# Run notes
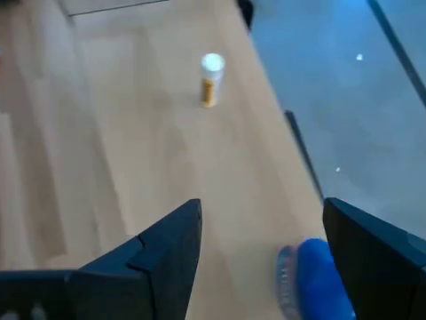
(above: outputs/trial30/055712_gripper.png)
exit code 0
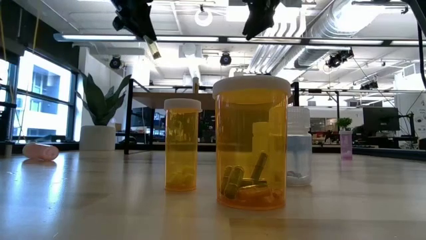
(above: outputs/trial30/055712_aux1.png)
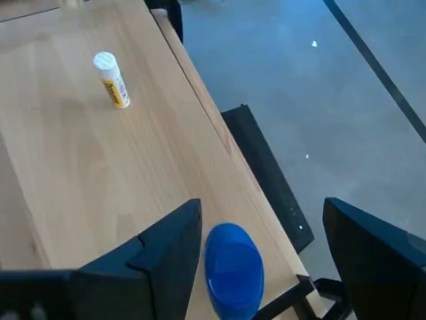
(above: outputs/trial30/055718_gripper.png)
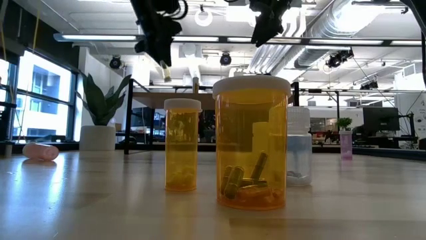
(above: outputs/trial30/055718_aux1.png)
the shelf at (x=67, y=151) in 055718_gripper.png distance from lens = 0.30 meters
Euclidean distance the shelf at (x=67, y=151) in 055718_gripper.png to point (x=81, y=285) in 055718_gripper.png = 0.29 meters
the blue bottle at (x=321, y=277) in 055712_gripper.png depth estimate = 0.19 meters
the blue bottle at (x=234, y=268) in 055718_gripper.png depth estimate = 0.19 meters
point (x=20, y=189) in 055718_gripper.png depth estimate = 0.29 meters
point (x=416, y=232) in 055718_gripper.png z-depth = 1.31 meters
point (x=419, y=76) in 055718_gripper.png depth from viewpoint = 1.62 meters
